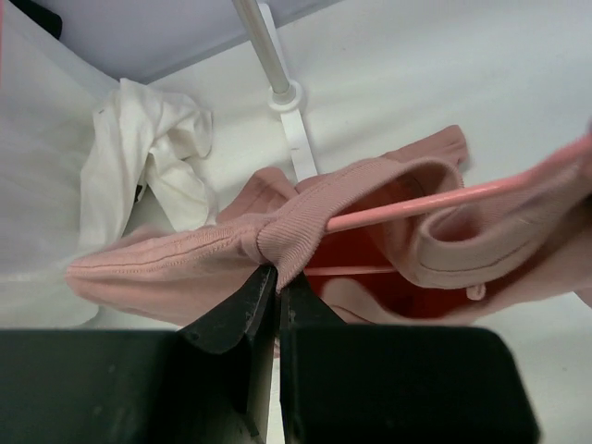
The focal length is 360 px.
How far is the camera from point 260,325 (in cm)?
8.6

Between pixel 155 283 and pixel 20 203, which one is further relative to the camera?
pixel 20 203

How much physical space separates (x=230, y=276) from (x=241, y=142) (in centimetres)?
44.8

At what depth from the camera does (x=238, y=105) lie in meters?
0.575

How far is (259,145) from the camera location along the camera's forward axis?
547mm

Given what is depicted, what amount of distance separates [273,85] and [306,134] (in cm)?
8.4

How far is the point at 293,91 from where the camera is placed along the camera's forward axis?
52.2 cm

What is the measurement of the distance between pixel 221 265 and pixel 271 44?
0.381 m

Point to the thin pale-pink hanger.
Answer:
(416, 205)

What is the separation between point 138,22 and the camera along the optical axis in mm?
549

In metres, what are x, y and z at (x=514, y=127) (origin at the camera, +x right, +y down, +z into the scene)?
(0.298, -0.135, 0.479)

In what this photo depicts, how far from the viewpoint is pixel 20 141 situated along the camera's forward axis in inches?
16.71

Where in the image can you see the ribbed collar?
(305, 218)

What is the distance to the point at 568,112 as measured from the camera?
47.1 cm

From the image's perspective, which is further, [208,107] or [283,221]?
[208,107]

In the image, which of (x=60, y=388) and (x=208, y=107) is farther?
(x=208, y=107)

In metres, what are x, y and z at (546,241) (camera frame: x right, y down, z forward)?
(0.072, 0.004, 0.102)

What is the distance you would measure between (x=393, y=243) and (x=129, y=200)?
42.2cm

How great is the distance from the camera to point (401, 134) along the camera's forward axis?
508 millimetres
